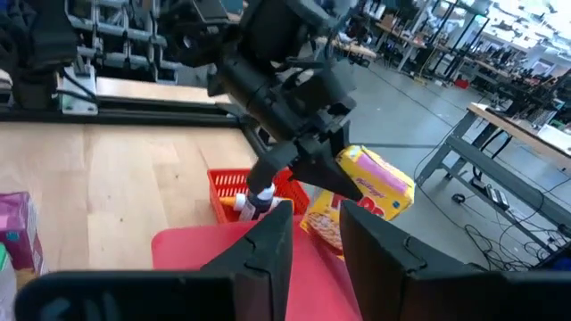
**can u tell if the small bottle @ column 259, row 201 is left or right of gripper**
left

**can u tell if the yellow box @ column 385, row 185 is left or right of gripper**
right

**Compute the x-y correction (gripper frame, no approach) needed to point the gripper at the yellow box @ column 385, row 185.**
8.7 centimeters right, 6.8 centimeters down

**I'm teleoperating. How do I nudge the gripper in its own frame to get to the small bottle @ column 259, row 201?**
4.8 centimeters left, 12.9 centimeters down, 24.5 centimeters forward

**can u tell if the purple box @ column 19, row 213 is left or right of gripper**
left

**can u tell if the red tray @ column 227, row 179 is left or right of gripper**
left

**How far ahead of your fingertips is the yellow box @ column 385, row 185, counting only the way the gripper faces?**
16.5 centimeters

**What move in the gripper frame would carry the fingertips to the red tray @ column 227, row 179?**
10.5 centimeters left, 13.0 centimeters down, 31.9 centimeters forward

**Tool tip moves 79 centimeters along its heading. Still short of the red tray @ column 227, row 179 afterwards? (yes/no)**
no

